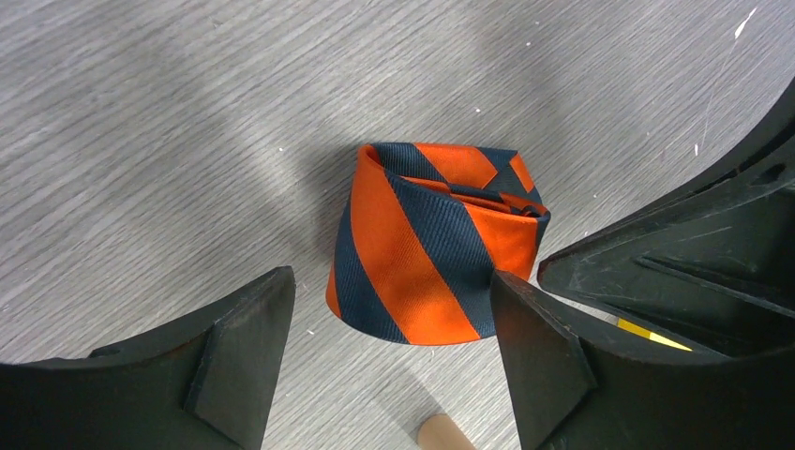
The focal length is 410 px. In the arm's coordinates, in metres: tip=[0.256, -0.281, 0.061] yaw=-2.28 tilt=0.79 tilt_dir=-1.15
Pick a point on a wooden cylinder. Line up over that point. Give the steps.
Wooden cylinder: pixel (442, 431)
Going straight down, the gripper lands at: (388, 275)
Gap right in the picture ≈ 0.049 m
Gap up in the picture ≈ -0.106 m
Picture right, in the arm's axes = (cos(yaw), sin(yaw)) = (cos(-2.28), sin(-2.28)) = (-0.651, -0.759)
Picture up, in the arm's axes = (-sin(yaw), cos(yaw)) = (0.759, -0.651)
Move = gap right · picture right + gap up · picture up = 0.049 · (-0.651, -0.759) + (-0.106) · (0.759, -0.651) = (-0.112, 0.032) m
Goal = tip + move = (0.256, -0.281) + (-0.112, 0.032) = (0.144, -0.249) m
Distance to move = √((-0.112)² + 0.032²) = 0.116 m
Lined up before the move (within 0.02 m)? 0.116 ≥ 0.02, so no
